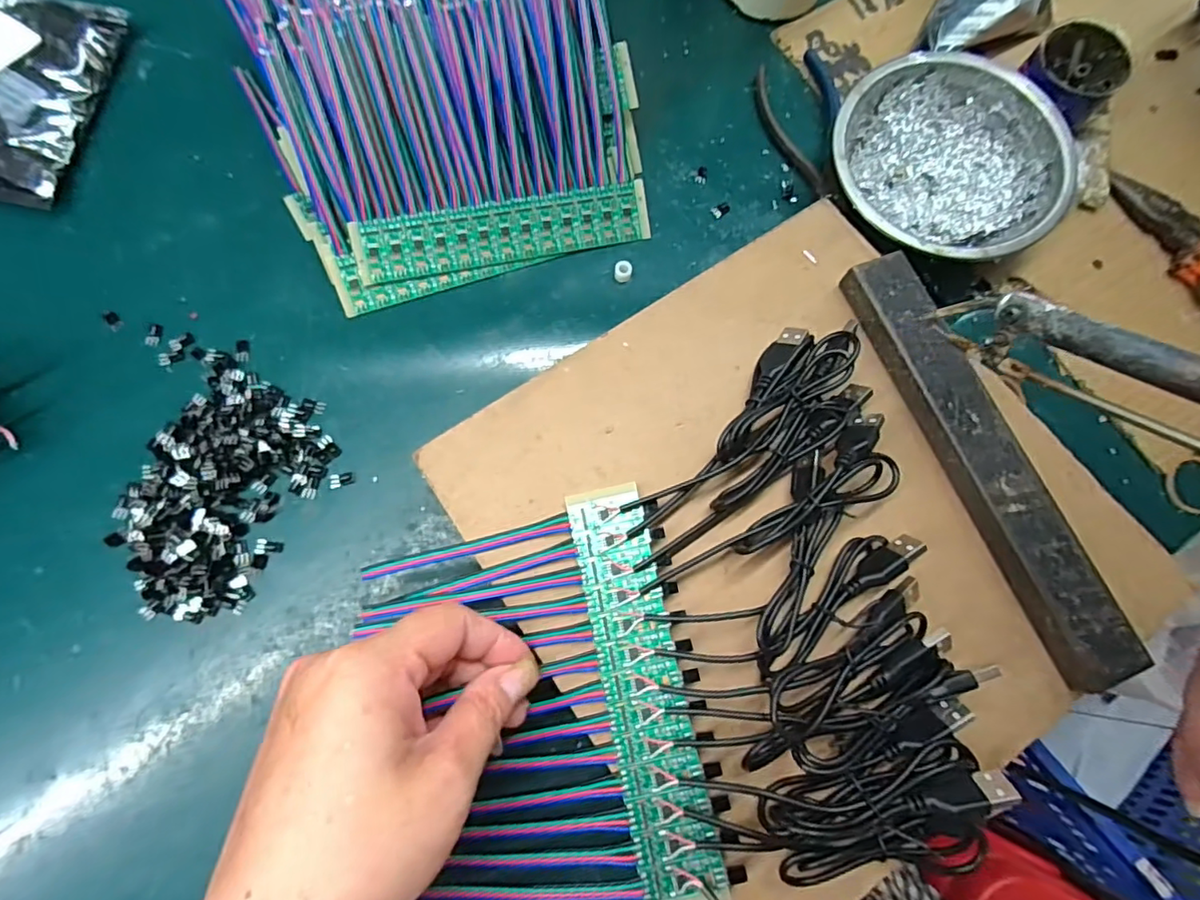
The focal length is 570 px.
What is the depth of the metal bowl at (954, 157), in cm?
32.8
